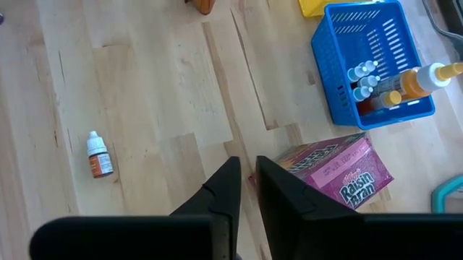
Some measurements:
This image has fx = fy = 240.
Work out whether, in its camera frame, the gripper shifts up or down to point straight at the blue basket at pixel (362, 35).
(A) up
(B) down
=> A
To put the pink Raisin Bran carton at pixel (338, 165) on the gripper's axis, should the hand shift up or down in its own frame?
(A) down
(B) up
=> A
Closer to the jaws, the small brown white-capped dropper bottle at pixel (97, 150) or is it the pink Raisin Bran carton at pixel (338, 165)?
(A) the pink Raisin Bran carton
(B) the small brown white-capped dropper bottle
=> A
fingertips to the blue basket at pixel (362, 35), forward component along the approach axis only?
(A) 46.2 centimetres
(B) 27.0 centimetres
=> B
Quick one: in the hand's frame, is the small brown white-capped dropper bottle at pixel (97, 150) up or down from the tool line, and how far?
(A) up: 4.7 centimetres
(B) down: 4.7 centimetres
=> B
